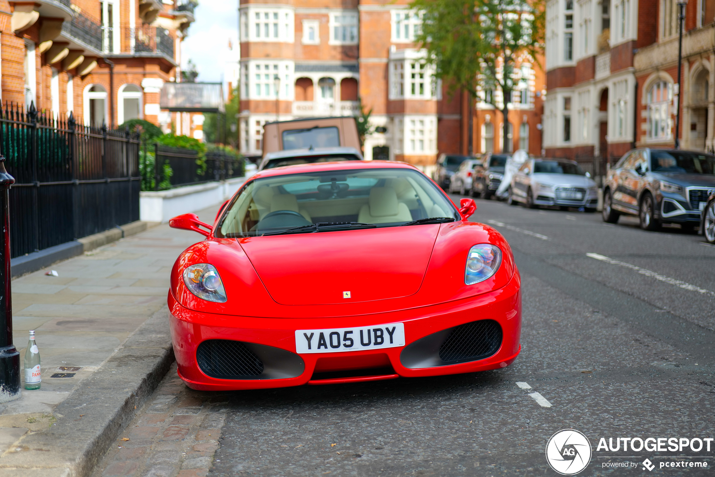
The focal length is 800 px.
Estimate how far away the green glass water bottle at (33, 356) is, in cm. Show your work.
Endpoints: (32, 330), (32, 389)
Actual size ≈ 31.6 cm
Size in the image = 389 − 330 = 59 px
Depth = focal length × actual size / size in the image = 800 × 31.6 / 59 = 428.5 cm
